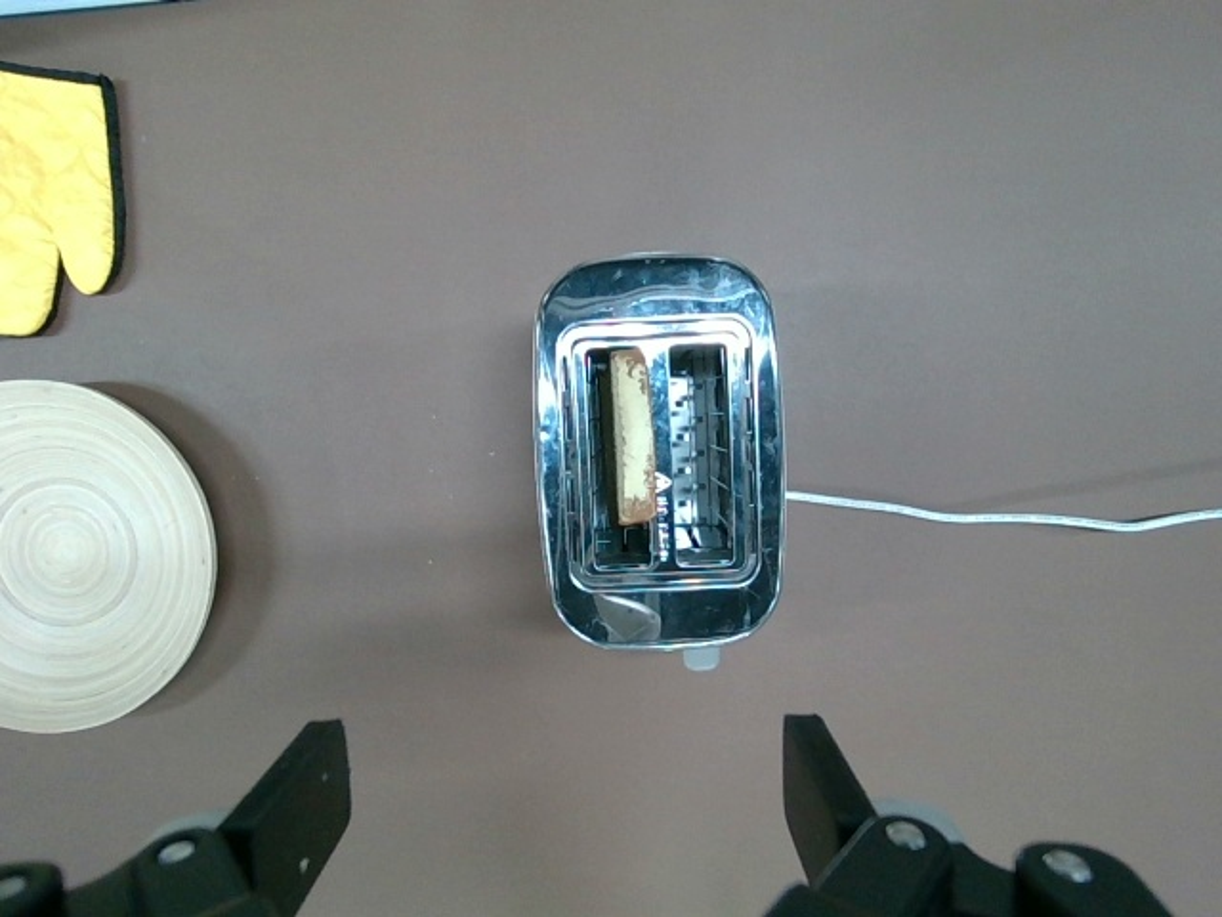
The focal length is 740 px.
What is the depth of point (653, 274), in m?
0.452
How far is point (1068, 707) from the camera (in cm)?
64.7
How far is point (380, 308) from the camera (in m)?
0.636
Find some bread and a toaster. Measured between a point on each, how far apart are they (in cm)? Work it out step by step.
Bread: at (631, 436), depth ≈ 44.6 cm
Toaster: at (659, 461), depth ≈ 46.6 cm
Offset in the image plane ≈ 2.4 cm
Depth offset = 46.6 - 44.6 = 2.0 cm
Total distance = √(offset in the image plane² + depth offset²) = √(2.4² + 2.0²) = 3.1 cm
